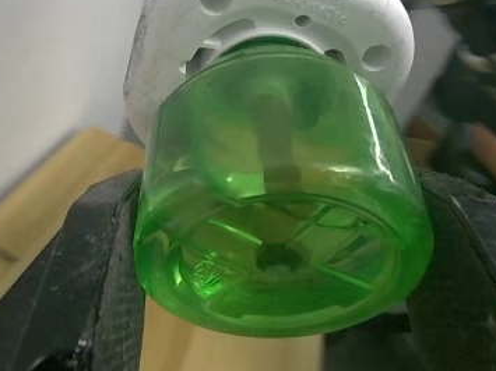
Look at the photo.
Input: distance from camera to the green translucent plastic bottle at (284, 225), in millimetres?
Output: It's about 76mm away.
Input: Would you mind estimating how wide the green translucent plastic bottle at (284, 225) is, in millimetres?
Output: 38mm
